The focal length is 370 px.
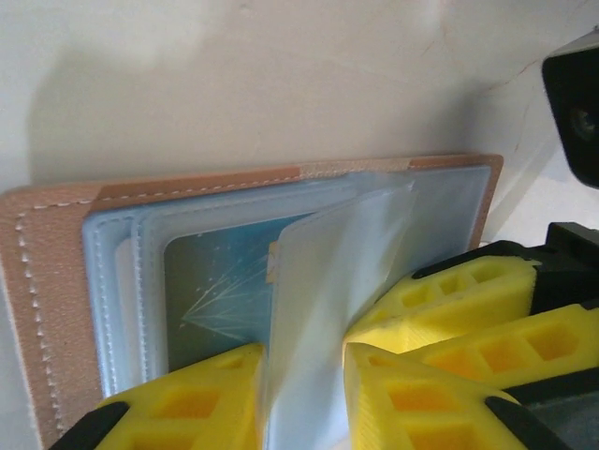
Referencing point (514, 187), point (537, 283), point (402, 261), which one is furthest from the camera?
point (514, 187)

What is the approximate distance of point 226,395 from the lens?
0.222ft

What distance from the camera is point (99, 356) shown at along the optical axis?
0.237 ft

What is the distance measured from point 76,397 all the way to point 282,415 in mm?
58

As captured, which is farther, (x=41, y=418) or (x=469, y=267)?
(x=469, y=267)

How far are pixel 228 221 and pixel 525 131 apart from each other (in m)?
0.146

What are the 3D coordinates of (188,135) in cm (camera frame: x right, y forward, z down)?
(-2.2, 7.2, -1.7)

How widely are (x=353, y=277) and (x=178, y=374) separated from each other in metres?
0.056

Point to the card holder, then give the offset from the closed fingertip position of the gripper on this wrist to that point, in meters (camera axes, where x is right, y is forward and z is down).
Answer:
(56, 272), offset (-0.045, -0.029, -0.026)

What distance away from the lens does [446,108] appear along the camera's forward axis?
0.390 ft

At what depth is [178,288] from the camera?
2.88 inches

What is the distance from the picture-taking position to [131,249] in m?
0.066

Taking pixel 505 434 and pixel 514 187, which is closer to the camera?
pixel 505 434

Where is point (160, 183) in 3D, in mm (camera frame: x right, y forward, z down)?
(-27, 70, -8)

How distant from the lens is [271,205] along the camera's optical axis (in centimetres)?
8.1

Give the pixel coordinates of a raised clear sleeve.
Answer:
(328, 281)

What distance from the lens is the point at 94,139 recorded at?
0.205 ft

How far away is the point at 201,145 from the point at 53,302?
40mm

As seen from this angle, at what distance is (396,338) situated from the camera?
0.115 meters
